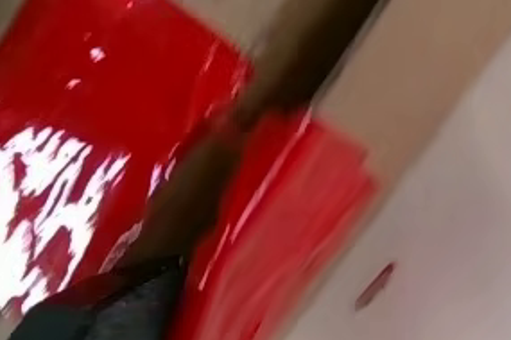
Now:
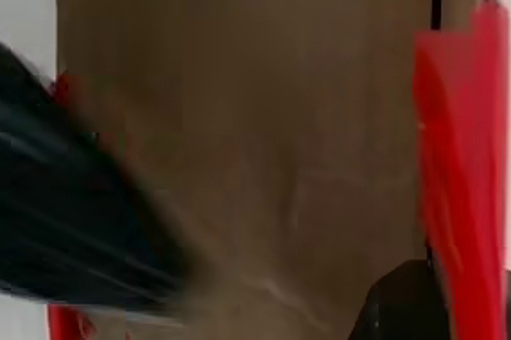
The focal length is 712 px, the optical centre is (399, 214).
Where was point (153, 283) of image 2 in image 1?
on the gripper
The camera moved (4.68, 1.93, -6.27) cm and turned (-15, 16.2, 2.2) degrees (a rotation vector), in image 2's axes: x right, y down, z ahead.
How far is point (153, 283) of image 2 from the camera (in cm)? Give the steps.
In image 1: it moves with the camera, so can't triangulate
Depth by eye: about 9.0 cm
